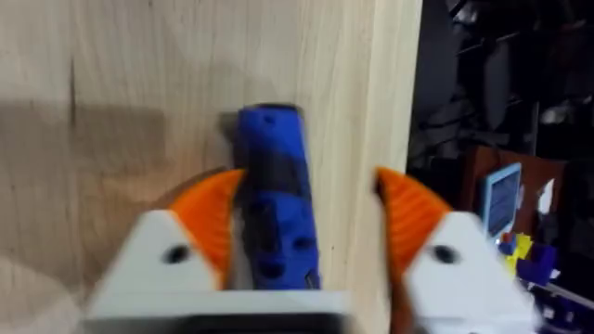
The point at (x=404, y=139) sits 37.4 cm from the camera.
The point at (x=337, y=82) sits 27.8 cm from the camera.
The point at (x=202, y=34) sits 19.0 cm from the camera.
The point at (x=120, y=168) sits 17.1 cm from the camera.
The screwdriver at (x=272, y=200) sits 20.7 cm from the camera.
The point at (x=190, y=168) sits 19.9 cm from the camera.
